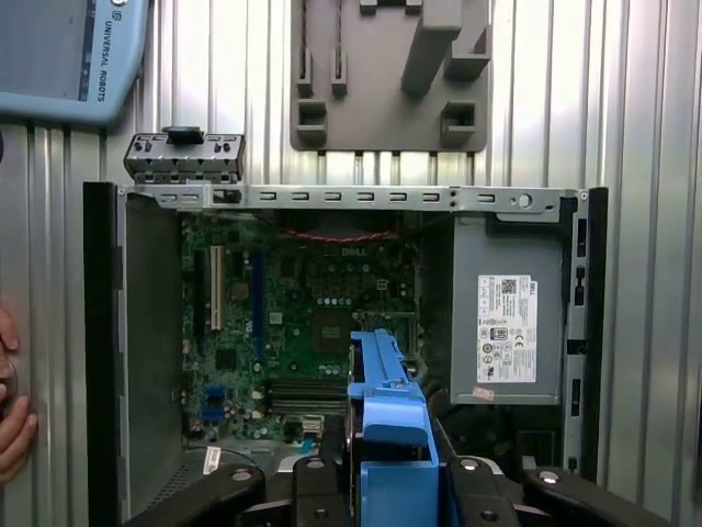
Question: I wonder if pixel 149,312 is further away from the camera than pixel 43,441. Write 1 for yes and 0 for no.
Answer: 0

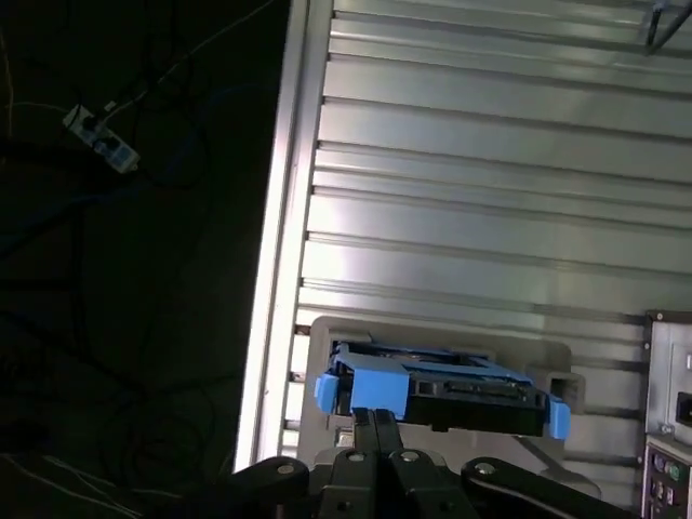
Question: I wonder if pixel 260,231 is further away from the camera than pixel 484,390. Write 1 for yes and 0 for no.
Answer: 1

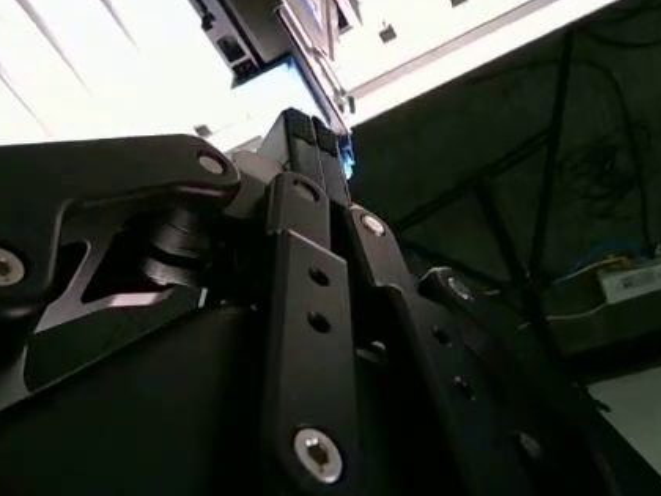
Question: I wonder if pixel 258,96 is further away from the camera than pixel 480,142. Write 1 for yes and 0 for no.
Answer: 0

